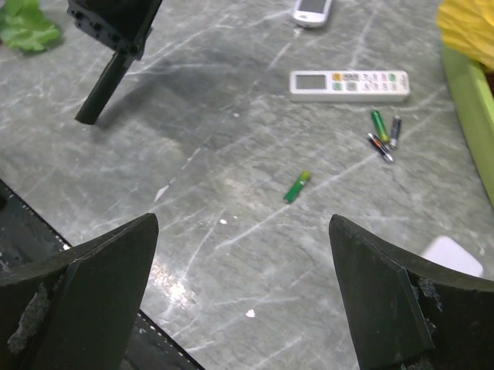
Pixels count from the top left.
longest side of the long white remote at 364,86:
15.0 cm
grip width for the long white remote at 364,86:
3.9 cm
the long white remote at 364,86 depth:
38.1 cm
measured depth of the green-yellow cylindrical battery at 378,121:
37.8 cm
